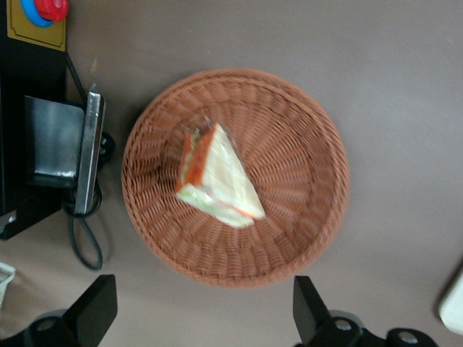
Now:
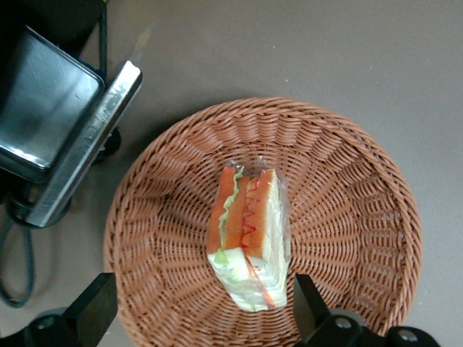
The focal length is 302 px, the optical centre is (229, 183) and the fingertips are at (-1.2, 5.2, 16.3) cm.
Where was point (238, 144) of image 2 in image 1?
[190, 112]
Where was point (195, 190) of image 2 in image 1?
[174, 156]
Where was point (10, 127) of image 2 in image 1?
[44, 159]
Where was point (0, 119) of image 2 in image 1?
[37, 156]
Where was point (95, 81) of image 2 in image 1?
[79, 109]
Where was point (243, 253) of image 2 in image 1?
[194, 186]
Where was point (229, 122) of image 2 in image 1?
[173, 102]
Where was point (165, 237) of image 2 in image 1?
[168, 196]
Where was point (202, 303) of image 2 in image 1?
[211, 231]
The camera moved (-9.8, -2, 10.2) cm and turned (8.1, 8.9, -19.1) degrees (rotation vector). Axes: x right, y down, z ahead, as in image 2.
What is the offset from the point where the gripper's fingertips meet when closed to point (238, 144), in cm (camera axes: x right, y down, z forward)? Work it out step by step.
In image 1: (190, 112)
Lens distortion: small
With the camera's turn undone = (190, 112) rotated by (-8.1, -8.9, 19.1) degrees = (162, 137)
Shift in x = 162 - 238 = -76 px
Pixels from centre = 162 - 229 = -67 px
Depth = (focal length * move right - pixels from centre * move ahead) / shift = (302 * (-9.8) - (-67) * 10.2) / (-76) = (-2959.6 - (-683.4)) / (-76) = -2276.2 / (-76) = 29.9 cm
Right of the camera = (x - centre x) * depth / focal length = (238 - 229) * 29.9 / 302 = 0.9 cm
Down from the camera = (y - centre y) * depth / focal length = (144 - 183) * 29.9 / 302 = -3.9 cm
Offset = (right, down, depth) - fingertips = (0.9, -3.9, 29.9) - (-1.2, 5.2, 16.3) = (2.1, -9.1, 13.6) cm
Would closing now pinch that exact spot? no
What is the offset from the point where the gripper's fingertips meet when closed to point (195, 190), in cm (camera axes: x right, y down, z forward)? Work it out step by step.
In image 1: (174, 156)
Lens distortion: small
With the camera's turn undone = (174, 156) rotated by (-8.1, -8.9, 19.1) degrees = (130, 173)
Shift in x = 130 - 195 = -65 px
Pixels from centre = 130 - 229 = -99 px
Depth = (focal length * move right - pixels from centre * move ahead) / shift = (302 * (-9.8) - (-99) * 10.2) / (-65) = (-2959.6 - (-1009.8)) / (-65) = -1949.8 / (-65) = 30.0 cm
Right of the camera = (x - centre x) * depth / focal length = (195 - 229) * 30.0 / 302 = -3.4 cm
Down from the camera = (y - centre y) * depth / focal length = (190 - 183) * 30.0 / 302 = 0.7 cm
Offset = (right, down, depth) - fingertips = (-3.4, 0.7, 30.0) - (-1.2, 5.2, 16.3) = (-2.2, -4.5, 13.7) cm
Would closing now pinch that exact spot? no
